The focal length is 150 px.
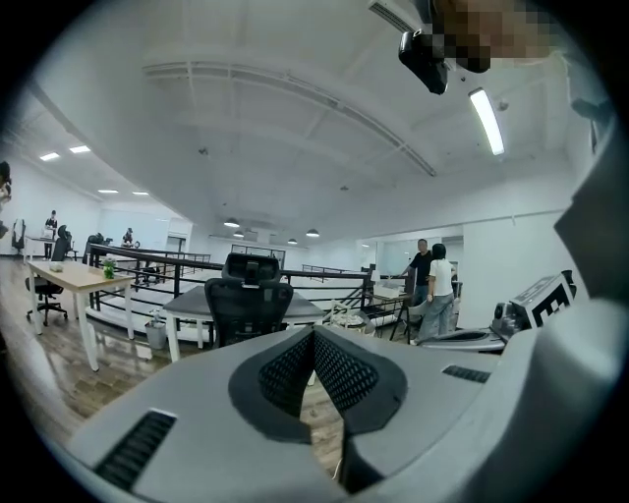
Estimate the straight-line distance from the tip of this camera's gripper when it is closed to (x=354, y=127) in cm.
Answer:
305.7

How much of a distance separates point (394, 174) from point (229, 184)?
14.743ft

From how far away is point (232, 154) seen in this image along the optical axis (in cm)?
273.8

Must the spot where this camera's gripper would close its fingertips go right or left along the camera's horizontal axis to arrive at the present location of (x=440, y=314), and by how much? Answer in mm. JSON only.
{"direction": "right", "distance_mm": 1830}

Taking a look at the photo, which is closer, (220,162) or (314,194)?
(220,162)

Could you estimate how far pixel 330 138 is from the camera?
2.41 m

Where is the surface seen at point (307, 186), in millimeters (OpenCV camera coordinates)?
(-232, -1835, 3985)

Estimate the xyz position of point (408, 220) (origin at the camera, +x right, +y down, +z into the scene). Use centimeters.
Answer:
(230.3, -75.7, 329.1)

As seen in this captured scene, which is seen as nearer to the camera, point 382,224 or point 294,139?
point 294,139

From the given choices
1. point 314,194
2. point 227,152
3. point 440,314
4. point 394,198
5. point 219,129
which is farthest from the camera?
point 314,194

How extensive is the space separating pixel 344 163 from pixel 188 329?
4.10m

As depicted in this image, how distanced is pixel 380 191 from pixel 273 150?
305.9 centimetres

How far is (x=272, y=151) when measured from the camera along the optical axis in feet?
9.14

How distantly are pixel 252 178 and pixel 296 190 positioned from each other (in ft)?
4.25

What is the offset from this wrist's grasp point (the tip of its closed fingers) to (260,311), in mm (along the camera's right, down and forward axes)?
(-338, 317, 723)

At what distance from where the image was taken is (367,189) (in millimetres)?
3996

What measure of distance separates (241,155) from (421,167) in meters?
3.94

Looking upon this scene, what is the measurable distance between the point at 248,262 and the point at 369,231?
4110 millimetres

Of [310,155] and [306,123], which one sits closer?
[306,123]

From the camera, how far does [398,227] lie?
3.53m

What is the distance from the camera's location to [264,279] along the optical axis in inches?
32.08

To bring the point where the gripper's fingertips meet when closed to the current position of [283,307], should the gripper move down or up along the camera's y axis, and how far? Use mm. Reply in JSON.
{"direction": "down", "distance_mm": 302}

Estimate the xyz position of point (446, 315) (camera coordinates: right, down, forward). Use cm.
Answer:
(188.7, 93.5, 161.9)

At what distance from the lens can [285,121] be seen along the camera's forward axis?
2075mm

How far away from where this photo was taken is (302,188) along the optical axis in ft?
13.43

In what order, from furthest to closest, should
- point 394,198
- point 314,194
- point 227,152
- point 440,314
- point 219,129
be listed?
point 314,194, point 394,198, point 227,152, point 219,129, point 440,314

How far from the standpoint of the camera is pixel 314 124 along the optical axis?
6.971 feet
